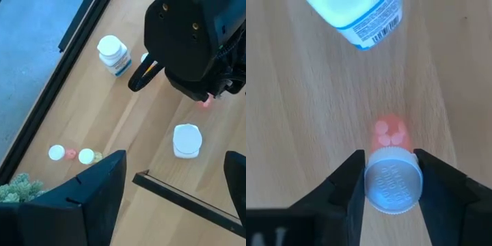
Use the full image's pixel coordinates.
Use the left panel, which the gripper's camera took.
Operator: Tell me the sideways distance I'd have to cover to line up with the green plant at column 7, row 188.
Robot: left by 24.1 centimeters
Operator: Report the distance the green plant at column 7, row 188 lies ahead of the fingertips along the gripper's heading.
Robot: 18.8 centimeters
